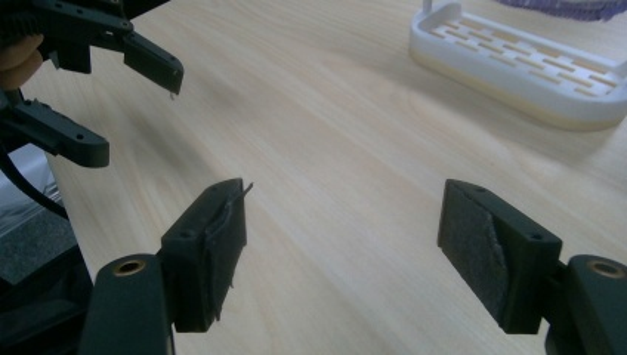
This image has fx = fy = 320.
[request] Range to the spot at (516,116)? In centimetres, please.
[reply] 22.5 centimetres, roughly.
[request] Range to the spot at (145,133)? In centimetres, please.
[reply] 27.8 centimetres, roughly.
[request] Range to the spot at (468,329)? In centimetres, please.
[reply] 15.3 centimetres, roughly.
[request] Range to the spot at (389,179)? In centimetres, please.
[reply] 21.0 centimetres, roughly.
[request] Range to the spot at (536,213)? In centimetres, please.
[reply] 18.1 centimetres, roughly.
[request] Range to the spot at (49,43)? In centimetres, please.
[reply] 20.6 centimetres, roughly.
